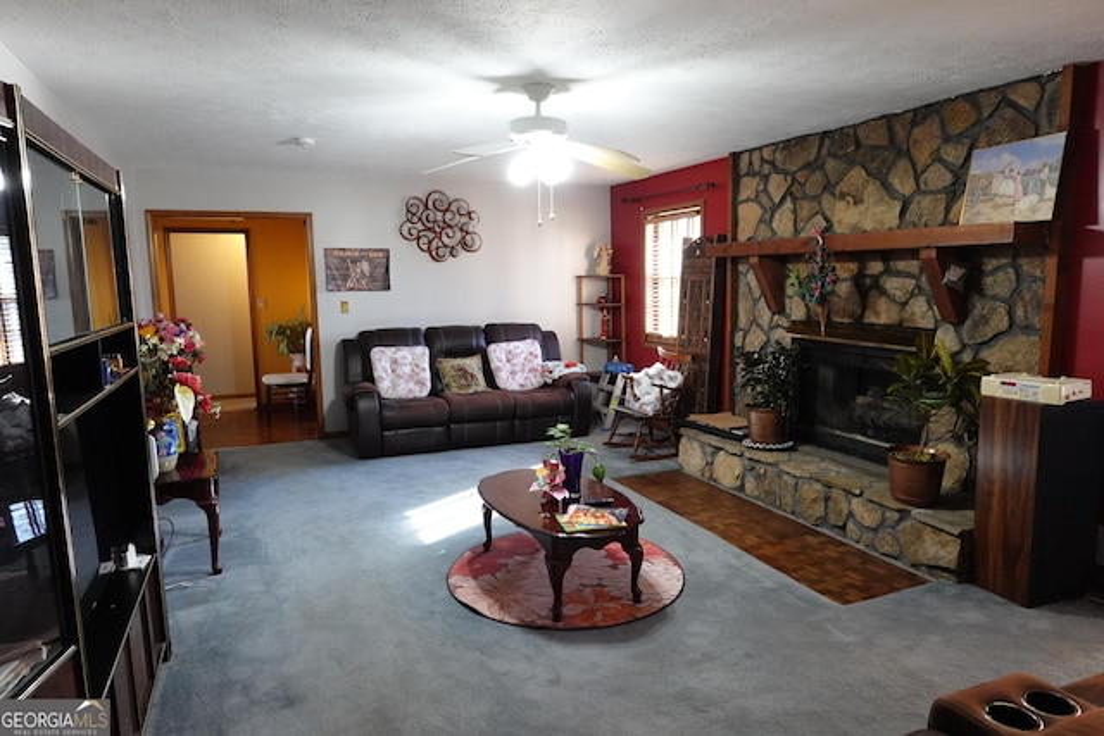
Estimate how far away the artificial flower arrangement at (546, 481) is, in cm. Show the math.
Edge pixels: (548, 458), (548, 499)
Physical span ≈ 19.7 cm
Span in the image = 499 - 458 = 41 px
Focal length ≈ 700 px
Distance from the camera = focal length × physical span / span in the image = 700 × 19.7 / 41 = 336.3 cm
